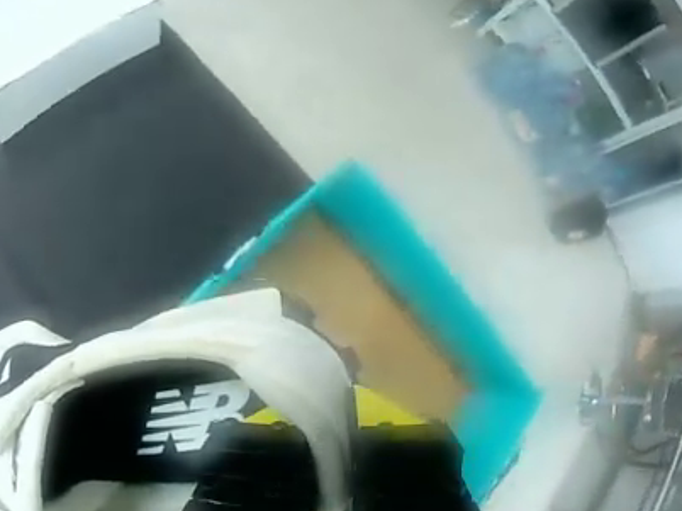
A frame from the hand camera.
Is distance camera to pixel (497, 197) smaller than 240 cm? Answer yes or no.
Yes.
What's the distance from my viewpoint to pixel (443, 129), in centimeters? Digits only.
171.3
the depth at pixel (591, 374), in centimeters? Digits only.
187.2
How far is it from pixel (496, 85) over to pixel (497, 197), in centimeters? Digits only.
69.8
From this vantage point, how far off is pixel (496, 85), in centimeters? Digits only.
180.3
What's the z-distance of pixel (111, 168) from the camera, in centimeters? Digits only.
39.2
